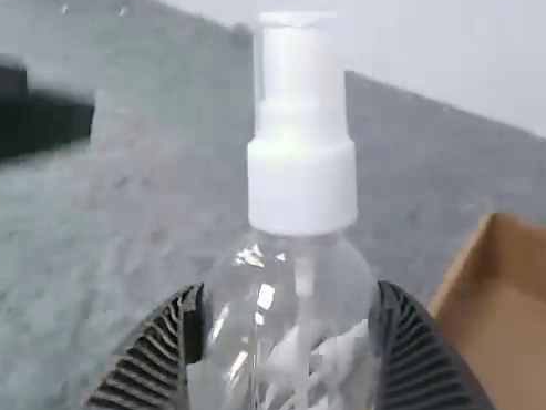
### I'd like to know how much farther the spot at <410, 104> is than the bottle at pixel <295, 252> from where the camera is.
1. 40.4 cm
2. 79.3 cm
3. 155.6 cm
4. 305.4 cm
1

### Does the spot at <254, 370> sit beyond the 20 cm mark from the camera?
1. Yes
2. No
2

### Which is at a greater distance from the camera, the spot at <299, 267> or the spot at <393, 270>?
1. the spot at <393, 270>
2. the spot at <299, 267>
1

